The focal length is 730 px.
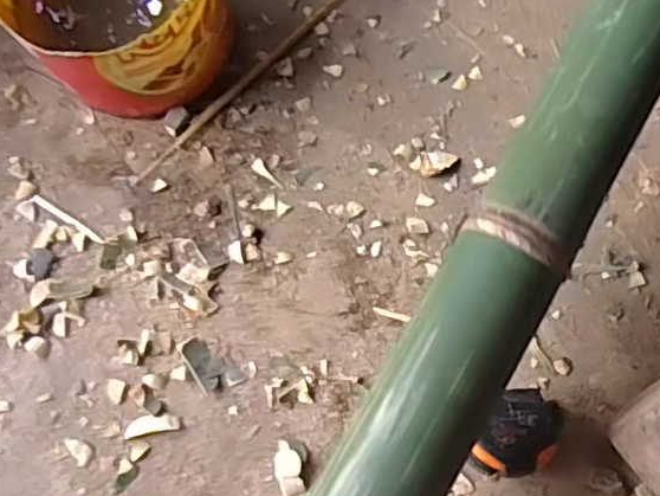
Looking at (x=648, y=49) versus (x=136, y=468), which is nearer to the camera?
(x=648, y=49)

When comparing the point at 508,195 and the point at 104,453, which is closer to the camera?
the point at 508,195

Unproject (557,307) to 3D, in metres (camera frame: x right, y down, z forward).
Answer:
(0.166, 0.043, 0.516)

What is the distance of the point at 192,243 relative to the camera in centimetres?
56.1

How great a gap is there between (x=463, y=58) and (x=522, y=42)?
49 mm

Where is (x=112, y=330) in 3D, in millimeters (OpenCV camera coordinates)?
(-153, 61, 548)

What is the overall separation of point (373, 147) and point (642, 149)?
0.674 ft

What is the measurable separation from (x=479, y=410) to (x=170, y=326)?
0.827ft

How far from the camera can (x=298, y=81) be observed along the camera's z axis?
0.59 m

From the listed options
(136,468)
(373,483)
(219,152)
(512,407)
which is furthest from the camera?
(219,152)

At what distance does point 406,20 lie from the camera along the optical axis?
0.59 m

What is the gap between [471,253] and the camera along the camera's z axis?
397mm

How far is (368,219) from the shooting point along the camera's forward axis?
1.814ft

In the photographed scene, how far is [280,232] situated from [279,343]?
0.274 feet

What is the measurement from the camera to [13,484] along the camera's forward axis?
1.729 ft

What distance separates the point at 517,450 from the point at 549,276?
5.32 inches

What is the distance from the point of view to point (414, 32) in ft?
1.93

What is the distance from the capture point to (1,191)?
584 mm

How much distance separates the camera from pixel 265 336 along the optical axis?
0.54 meters

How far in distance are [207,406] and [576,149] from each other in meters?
0.31

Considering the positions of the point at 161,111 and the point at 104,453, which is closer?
the point at 104,453

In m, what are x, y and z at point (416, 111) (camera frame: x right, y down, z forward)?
(0.068, -0.104, 0.572)

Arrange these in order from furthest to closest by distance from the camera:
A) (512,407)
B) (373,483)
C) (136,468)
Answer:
1. (136,468)
2. (512,407)
3. (373,483)
